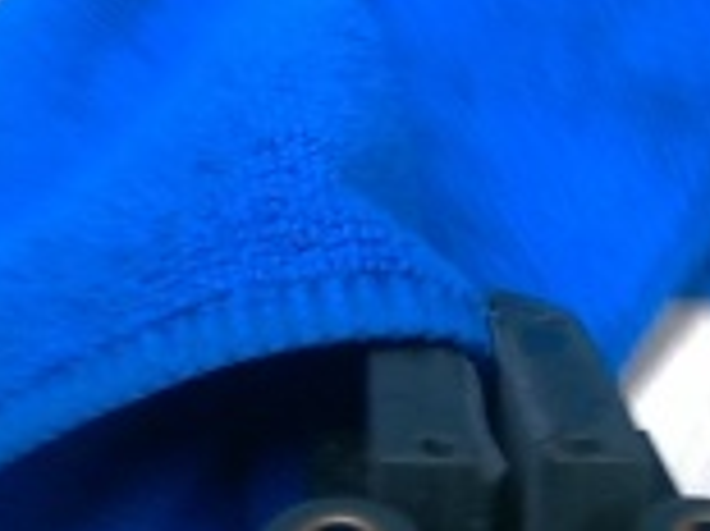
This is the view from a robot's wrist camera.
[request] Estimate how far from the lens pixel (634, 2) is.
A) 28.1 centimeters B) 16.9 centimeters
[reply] B
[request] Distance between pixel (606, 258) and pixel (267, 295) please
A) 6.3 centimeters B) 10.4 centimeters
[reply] A
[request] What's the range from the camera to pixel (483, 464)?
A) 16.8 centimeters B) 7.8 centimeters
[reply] B
